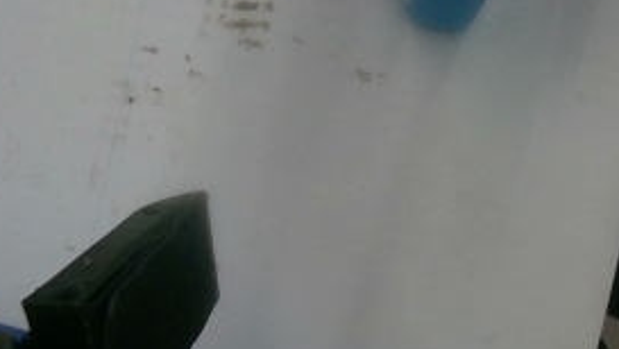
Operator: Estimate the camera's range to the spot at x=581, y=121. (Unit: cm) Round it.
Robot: 26
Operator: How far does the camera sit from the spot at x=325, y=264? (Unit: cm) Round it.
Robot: 28
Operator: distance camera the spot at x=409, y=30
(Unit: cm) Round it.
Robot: 28
